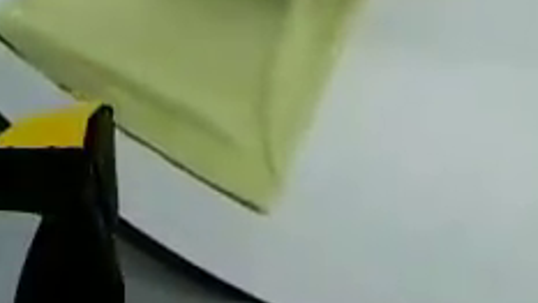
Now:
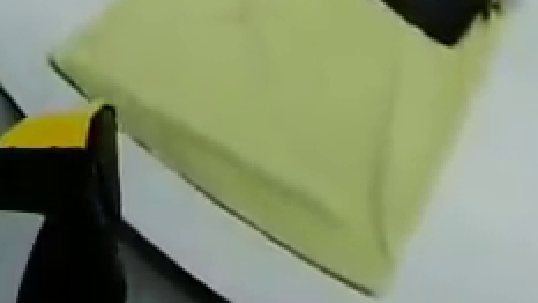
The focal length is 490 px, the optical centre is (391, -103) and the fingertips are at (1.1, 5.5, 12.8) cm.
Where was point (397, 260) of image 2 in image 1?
[284, 175]
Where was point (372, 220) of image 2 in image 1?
[260, 137]
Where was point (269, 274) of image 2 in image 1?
[169, 195]
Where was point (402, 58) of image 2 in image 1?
out of view
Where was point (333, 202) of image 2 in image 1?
[223, 121]
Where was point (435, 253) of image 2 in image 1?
[325, 168]
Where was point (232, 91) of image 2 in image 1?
[139, 27]
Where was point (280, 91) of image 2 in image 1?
[181, 22]
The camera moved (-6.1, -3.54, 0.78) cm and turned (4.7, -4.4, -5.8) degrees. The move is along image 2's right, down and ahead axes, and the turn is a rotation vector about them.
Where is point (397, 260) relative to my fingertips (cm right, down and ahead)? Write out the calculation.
In image 1: (284, 175)
Lens distortion: too large to triangulate
Depth by eye: about 21.7 cm
Right of the camera: about 0.4 cm
Down from the camera: about 20.1 cm
Offset = (right, down, depth) - fingertips = (0.4, 20.1, 21.7) - (1.1, 5.5, 12.8) = (-0.7, 14.6, 8.9) cm
If I closed now, would that point be between the fingertips? no
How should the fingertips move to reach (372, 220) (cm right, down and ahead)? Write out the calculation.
In image 1: (260, 137)
Lens distortion: too large to triangulate
Depth by eye: about 23.9 cm
Right of the camera: about -1.1 cm
Down from the camera: about 18.7 cm
Offset = (right, down, depth) - fingertips = (-1.1, 18.7, 23.9) - (1.1, 5.5, 12.8) = (-2.2, 13.2, 11.1) cm
If I closed now, would that point be between the fingertips? no
